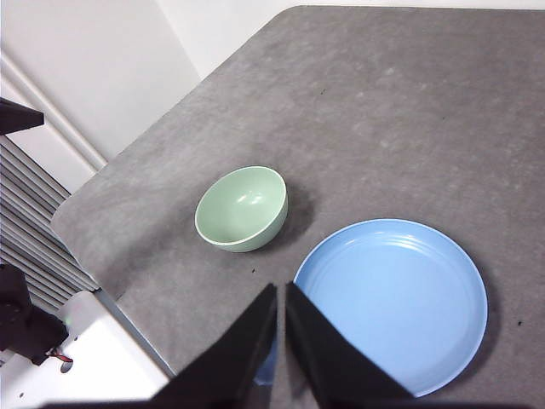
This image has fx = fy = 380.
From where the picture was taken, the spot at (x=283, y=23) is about 93.9 centimeters away.
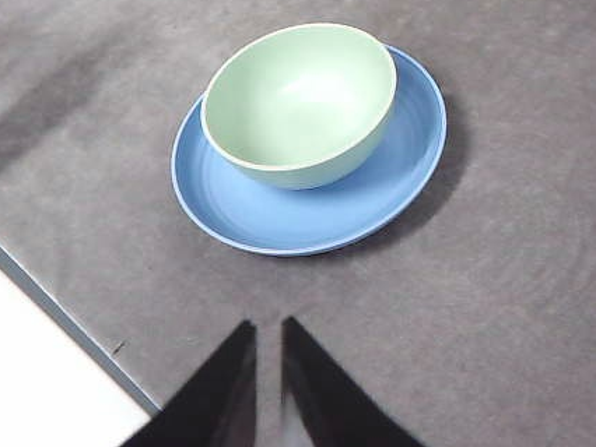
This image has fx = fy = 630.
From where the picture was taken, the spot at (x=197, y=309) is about 41.5 centimeters away.
